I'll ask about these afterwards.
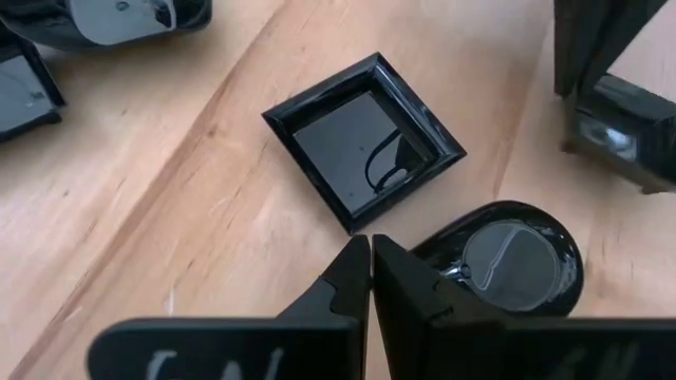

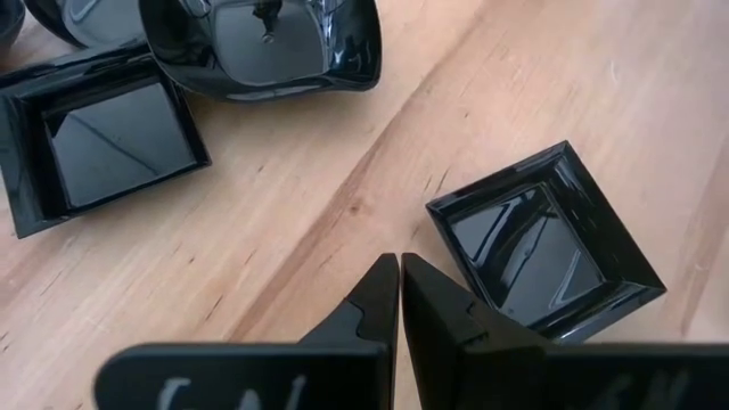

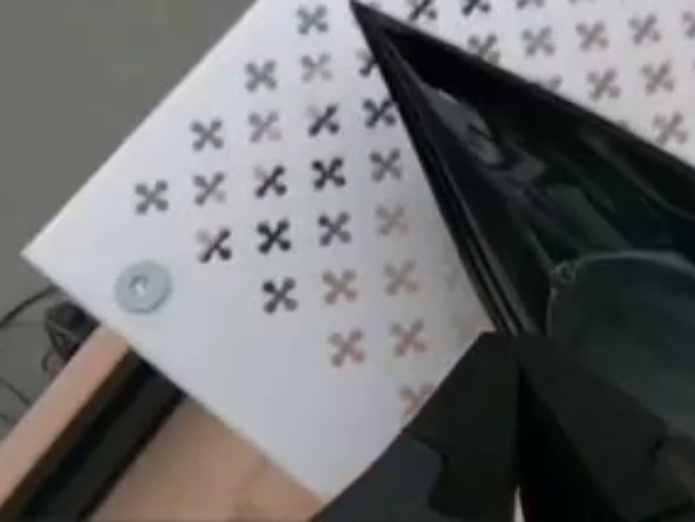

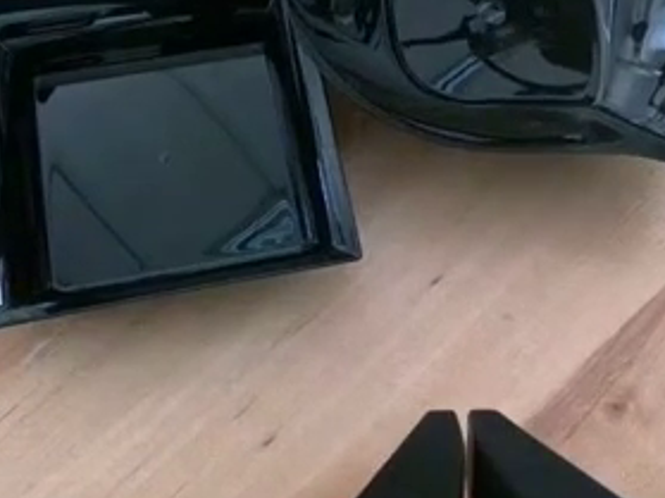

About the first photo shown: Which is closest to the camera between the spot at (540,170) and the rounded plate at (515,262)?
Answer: Pretty sure it's the rounded plate at (515,262).
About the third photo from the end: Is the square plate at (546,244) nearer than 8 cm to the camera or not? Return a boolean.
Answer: false
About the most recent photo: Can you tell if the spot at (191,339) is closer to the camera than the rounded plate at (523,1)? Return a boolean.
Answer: true
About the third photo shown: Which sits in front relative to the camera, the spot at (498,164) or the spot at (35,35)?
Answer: The closer one is the spot at (498,164).
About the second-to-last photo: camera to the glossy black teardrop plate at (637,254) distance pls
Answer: Close to 12.4 cm.
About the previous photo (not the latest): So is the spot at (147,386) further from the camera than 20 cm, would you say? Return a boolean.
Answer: true
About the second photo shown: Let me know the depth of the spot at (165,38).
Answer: Maybe 13.6 cm.
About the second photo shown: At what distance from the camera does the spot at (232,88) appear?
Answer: Approximately 13.9 cm.
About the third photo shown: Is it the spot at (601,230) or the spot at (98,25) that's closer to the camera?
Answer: The spot at (601,230) is closer to the camera.
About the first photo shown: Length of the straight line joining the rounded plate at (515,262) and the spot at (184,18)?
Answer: It comes to 17.7 cm.
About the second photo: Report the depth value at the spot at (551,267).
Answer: Depth: 13.7 cm.
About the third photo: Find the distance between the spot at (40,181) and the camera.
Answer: Around 122.1 cm.
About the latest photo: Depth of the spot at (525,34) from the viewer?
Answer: It's roughly 15.9 cm from the lens.
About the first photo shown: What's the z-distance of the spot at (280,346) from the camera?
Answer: The depth is 3.4 cm.
